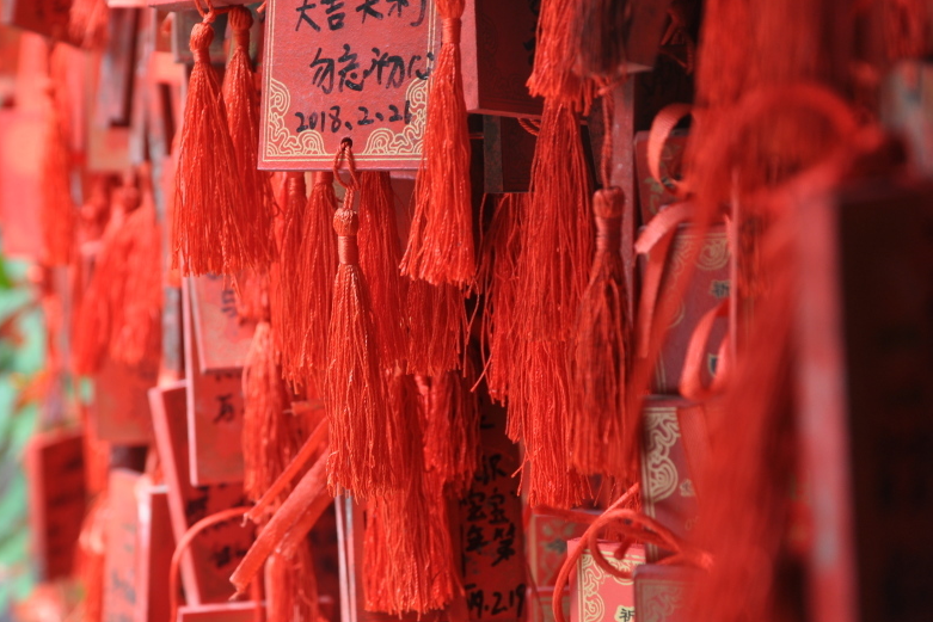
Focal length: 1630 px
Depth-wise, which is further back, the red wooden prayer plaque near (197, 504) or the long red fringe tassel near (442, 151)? red wooden prayer plaque
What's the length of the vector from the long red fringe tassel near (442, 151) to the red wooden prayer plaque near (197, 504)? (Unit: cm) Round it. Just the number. 25
